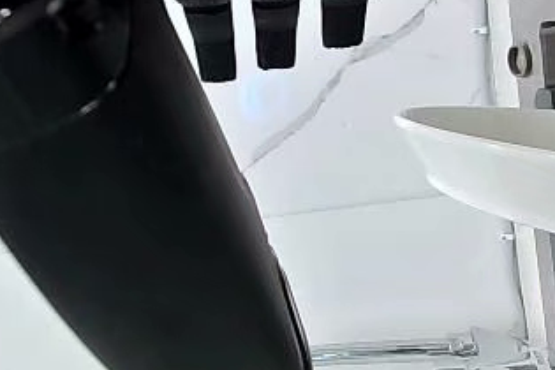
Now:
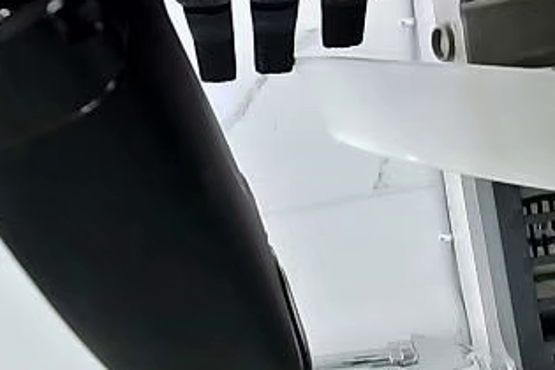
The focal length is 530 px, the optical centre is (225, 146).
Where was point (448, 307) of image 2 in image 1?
[505, 302]
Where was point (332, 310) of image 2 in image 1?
[391, 299]
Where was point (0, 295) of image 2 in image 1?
hidden
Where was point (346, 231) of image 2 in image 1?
[408, 226]
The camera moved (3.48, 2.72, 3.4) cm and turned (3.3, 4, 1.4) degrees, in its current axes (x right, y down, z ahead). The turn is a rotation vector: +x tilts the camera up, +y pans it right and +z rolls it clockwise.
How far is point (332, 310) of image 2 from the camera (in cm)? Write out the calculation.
In image 1: (391, 299)
Lens distortion: small
Corrected for the turn = (391, 299) rotated by (-3.3, -4, -1.4) degrees = (358, 326)
Shift in x = 358 - 332 = 26 px
Pixels from centre = 358 - 225 = 133 px
Depth = (focal length * move right - pixels from centre * move ahead) / shift = (530 * 3.48 - 133 * 3.4) / 26 = (1844.4 - 452.2) / 26 = 1392.2 / 26 = 53.5 cm
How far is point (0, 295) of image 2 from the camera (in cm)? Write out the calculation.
In image 1: hidden, so can't triangulate
Depth by eye ≈ 56.3 cm
